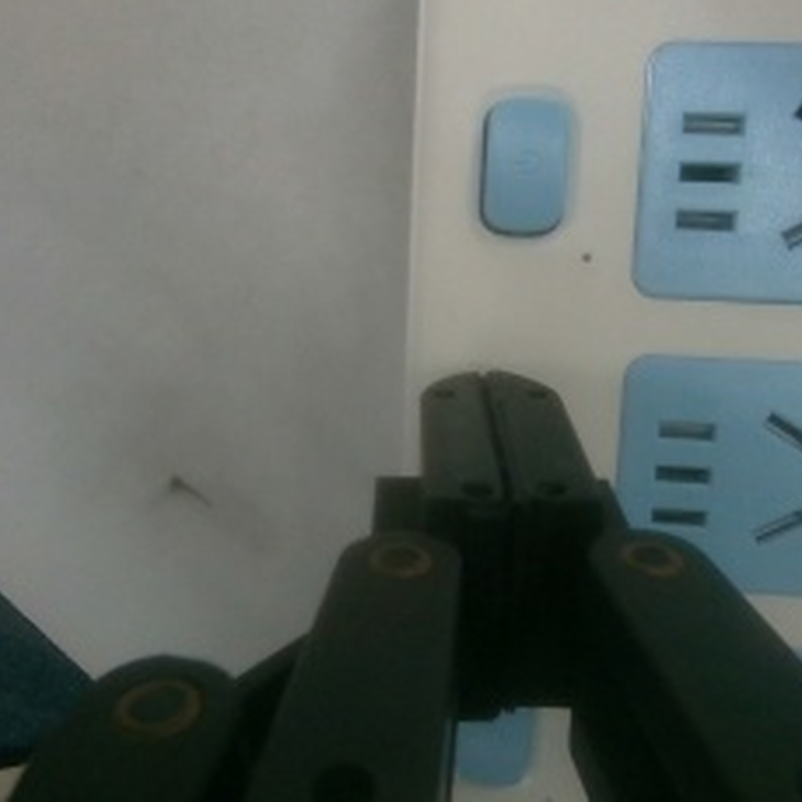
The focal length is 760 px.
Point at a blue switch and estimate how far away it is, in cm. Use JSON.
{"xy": [527, 124], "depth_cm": 10.4}
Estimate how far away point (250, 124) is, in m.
0.139
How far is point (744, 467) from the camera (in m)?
0.108
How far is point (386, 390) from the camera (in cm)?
14.5
